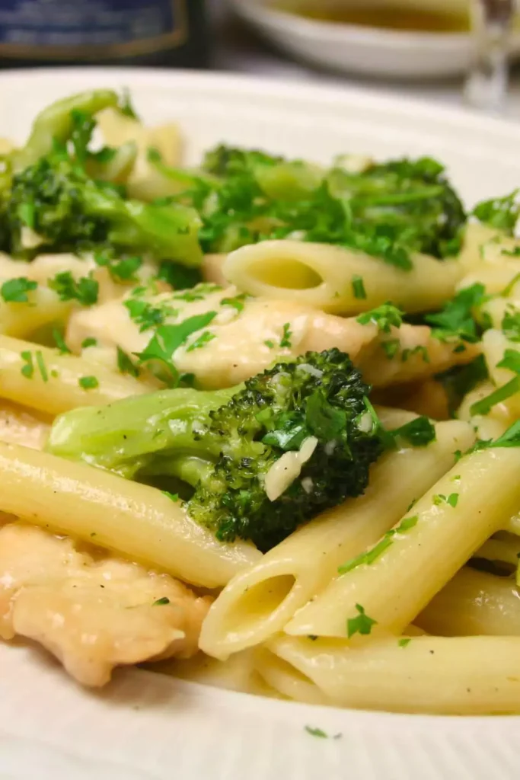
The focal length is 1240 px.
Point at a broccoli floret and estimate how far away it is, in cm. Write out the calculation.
Position in the image: (241, 445)
Edge pixels: (47, 447), (380, 442)
Size in the image = sqrt((380 - 47)^2 + (447 - 442)^2) = 333 px
Real size ≈ 4.7 cm
Depth = focal length * real size / size in the image = 1240 * 4.7 / 333 = 17.5 cm
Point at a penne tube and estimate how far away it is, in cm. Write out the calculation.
Position in the image: (326, 543)
Edge pixels: (205, 650), (464, 423)
Size in the image = sqrt((464 - 205)^2 + (650 - 423)^2) = 344 px
Real size ≈ 4.8 cm
Depth = focal length * real size / size in the image = 1240 * 4.8 / 344 = 17.3 cm
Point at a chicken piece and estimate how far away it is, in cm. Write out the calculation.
Position in the image: (263, 337)
Edge pixels: (70, 319), (473, 353)
Size in the image = sqrt((473 - 70)^2 + (353 - 319)^2) = 404 px
Real size ≈ 6.3 cm
Depth = focal length * real size / size in the image = 1240 * 6.3 / 404 = 19.3 cm
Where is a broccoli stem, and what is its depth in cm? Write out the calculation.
Position in the image: (143, 433)
Edge pixels: (48, 442), (238, 389)
Size in the image = sqrt((238 - 48)^2 + (442 - 389)^2) = 197 px
Real size ≈ 2.9 cm
Depth = focal length * real size / size in the image = 1240 * 2.9 / 197 = 18.3 cm
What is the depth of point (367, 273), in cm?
20.4
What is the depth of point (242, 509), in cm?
17.4
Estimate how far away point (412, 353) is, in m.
0.196
